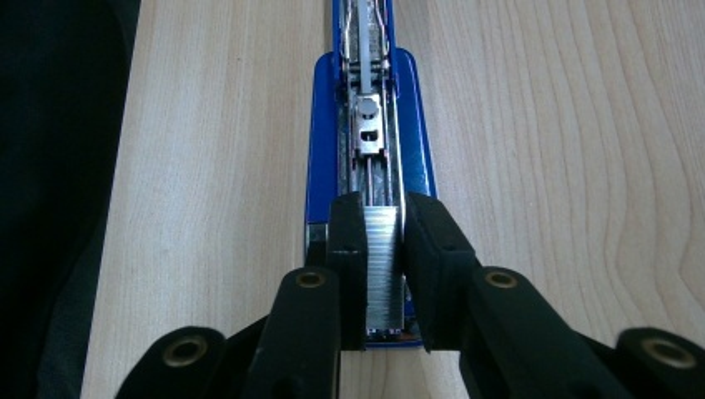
Identify whichever of the spring pusher seen at column 369, row 125 and point column 265, row 190 lies farther from the camera. point column 265, row 190
How far is point column 679, row 192 from me, looking through this camera, in centimetres? 15.6 cm
Distance of point column 241, row 135 from the lens, in centimetres? 17.6 cm
Quick one: depth of point column 321, row 49, in centimetres? 18.6 cm
Between point column 679, row 281 and point column 597, row 19, which is further from where the shot was taken? point column 597, row 19
Could you estimate how far point column 471, row 326 is from the camera, in centimetres? 7.3 cm
